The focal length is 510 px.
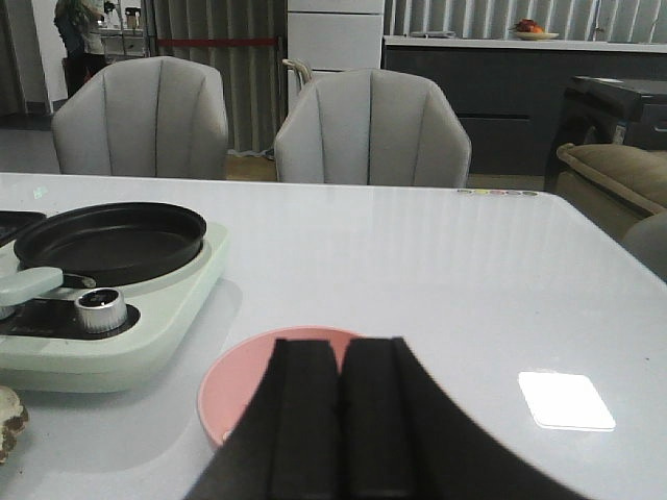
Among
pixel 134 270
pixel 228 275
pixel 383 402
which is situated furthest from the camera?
pixel 228 275

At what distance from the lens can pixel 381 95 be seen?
1360 mm

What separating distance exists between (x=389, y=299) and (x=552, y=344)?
161mm

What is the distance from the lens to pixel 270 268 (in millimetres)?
604

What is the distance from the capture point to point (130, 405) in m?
0.387

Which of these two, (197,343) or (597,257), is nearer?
(197,343)

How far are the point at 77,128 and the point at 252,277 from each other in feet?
3.595

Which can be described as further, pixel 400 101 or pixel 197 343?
pixel 400 101

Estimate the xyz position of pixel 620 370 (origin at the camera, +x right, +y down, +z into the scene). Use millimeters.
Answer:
(247, 113, 441)

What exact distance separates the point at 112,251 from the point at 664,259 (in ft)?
2.144

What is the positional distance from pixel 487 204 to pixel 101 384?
648mm

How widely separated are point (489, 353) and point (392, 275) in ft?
0.536

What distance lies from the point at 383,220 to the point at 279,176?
1.905 ft

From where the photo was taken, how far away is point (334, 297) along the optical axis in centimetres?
54.4

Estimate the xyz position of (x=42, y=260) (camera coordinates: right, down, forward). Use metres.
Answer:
(-0.263, 0.021, 0.472)

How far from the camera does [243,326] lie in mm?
489

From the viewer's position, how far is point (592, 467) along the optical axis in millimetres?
345

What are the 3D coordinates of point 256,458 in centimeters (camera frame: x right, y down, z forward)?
(-1.1, 3.3, 7.6)

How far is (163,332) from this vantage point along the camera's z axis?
376 mm

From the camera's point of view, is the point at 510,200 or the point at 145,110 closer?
the point at 510,200

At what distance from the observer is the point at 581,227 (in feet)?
2.458

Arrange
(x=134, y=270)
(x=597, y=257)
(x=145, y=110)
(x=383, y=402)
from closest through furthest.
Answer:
(x=383, y=402) → (x=134, y=270) → (x=597, y=257) → (x=145, y=110)

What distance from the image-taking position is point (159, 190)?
856mm
